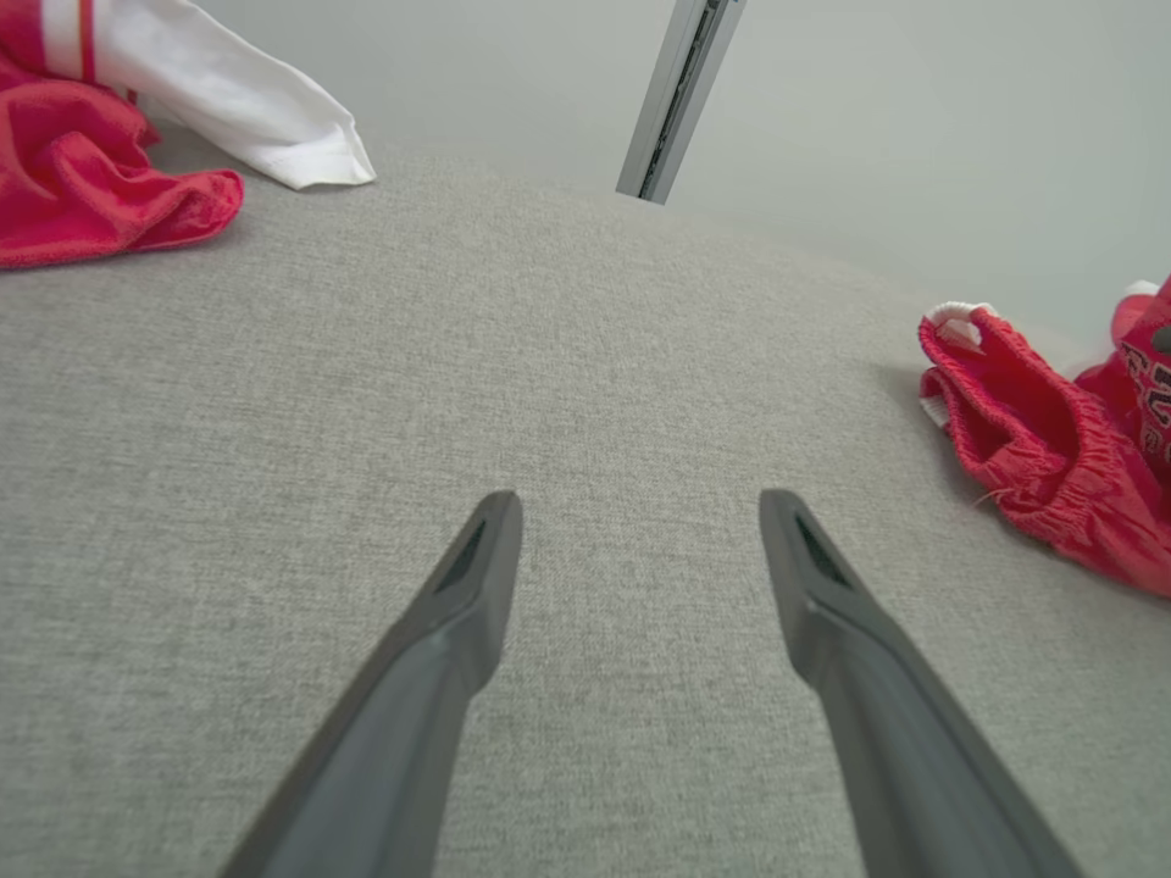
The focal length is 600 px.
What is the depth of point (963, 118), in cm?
74.8
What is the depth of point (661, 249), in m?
0.334
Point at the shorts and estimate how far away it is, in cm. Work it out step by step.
Location: (1143, 488)
Edges: (1144, 286), (1146, 592)
Apparent span = √((1146 − 1144)² + (592 − 286)²) = 306 px
True span ≈ 12.8 cm
Distance = focal length × true span ÷ apparent span = 600 × 12.8 ÷ 306 = 25.1 cm
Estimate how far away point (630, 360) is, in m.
0.235
